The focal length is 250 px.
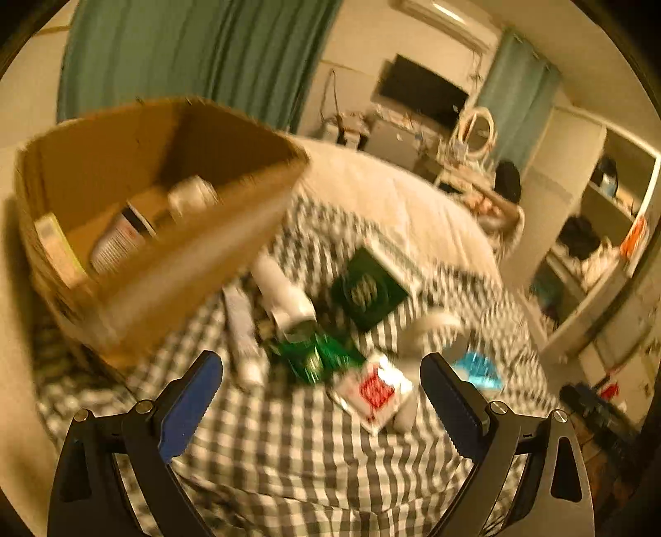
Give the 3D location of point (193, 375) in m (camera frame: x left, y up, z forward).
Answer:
(0.046, -0.034, 0.080)

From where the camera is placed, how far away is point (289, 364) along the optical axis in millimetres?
224

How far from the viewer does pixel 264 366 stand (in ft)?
0.726

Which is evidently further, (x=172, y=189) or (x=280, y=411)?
(x=172, y=189)

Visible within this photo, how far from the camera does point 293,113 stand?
1816mm

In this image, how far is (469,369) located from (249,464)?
285 mm

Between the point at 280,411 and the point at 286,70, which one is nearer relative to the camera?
the point at 280,411

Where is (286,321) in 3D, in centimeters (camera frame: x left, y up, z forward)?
(3.0, -3.5, 21.8)

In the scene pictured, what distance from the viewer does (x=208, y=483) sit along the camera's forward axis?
12.3cm

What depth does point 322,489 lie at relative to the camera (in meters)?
0.149

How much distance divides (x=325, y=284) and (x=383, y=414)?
0.171 m

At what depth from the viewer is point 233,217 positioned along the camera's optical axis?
0.564 feet

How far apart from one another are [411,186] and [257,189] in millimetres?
462

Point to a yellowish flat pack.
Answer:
(55, 247)

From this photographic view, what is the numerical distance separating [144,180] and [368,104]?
2036mm

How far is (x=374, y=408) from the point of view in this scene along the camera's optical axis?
211 millimetres

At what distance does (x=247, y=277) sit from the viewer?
28.8cm

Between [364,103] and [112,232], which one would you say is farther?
[364,103]

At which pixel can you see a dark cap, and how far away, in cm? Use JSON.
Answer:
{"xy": [120, 239], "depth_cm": 18.9}
